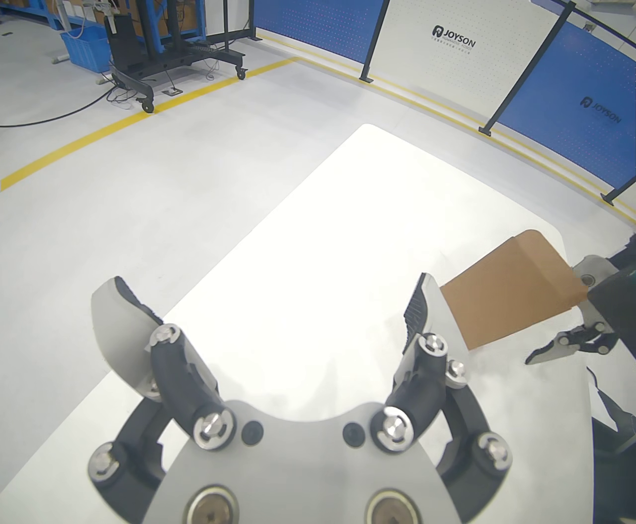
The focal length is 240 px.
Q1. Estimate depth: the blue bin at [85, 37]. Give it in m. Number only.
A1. 1.64

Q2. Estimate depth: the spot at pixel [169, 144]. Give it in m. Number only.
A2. 1.41

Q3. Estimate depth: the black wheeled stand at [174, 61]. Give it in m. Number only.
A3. 1.75

